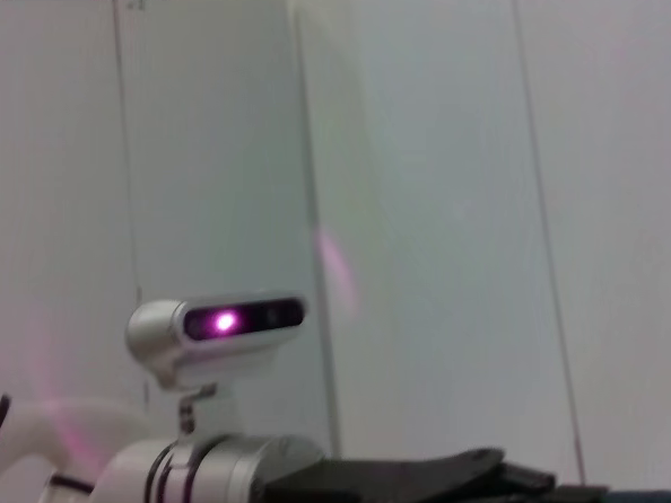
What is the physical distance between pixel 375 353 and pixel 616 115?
0.629 meters

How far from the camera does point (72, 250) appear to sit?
126.5cm

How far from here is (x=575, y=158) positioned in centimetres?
62.5

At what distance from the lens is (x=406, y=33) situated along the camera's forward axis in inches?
35.23

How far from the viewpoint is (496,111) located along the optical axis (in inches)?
28.67

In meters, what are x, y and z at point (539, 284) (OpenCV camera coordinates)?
(0.206, 0.034, 0.691)

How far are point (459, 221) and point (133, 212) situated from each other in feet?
2.319

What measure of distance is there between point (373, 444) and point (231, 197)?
53.6 centimetres

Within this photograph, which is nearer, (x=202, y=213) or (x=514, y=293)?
(x=514, y=293)

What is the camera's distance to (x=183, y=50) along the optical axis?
1325mm

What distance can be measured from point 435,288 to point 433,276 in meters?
0.015

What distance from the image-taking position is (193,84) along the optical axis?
4.348 feet

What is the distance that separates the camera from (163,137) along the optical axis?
1.308m

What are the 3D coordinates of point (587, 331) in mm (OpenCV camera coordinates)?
(232, 73, 632)

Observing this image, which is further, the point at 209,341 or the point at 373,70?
the point at 373,70

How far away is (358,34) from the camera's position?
103.6 centimetres

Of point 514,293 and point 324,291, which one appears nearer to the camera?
point 514,293

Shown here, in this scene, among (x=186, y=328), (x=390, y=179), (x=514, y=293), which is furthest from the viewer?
(x=390, y=179)

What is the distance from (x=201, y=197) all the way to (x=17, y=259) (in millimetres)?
344

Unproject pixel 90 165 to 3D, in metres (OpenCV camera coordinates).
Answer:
(-0.453, -0.160, 1.278)

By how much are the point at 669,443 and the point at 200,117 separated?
1.022 metres

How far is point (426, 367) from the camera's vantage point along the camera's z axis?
3.081 ft

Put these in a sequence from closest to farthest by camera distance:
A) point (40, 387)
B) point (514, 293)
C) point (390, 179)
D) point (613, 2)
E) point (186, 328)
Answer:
point (186, 328) < point (613, 2) < point (514, 293) < point (390, 179) < point (40, 387)
